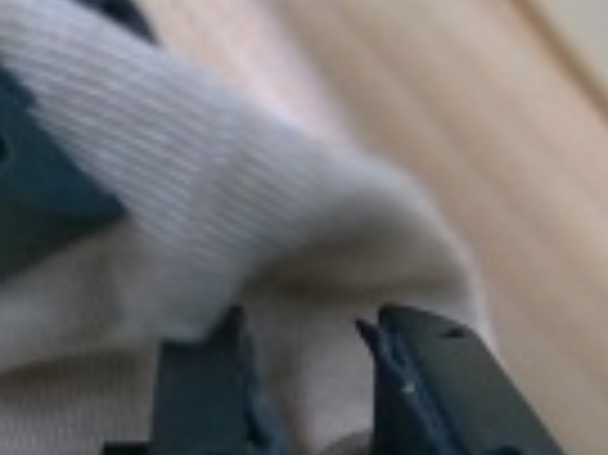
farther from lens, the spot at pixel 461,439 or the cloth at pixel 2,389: The cloth at pixel 2,389.
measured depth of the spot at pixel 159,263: 8 cm.
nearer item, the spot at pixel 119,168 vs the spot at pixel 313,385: The spot at pixel 119,168.
